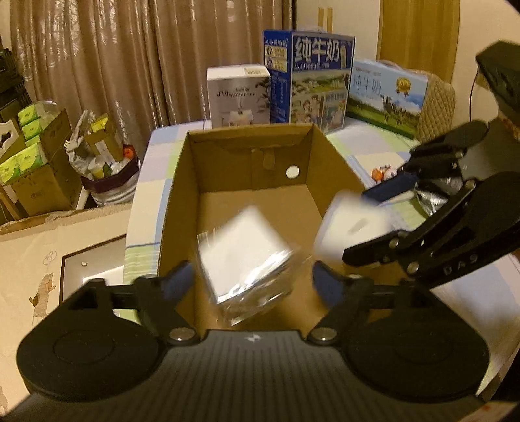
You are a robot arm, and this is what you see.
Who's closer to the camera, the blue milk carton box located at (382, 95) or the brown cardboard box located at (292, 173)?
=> the brown cardboard box
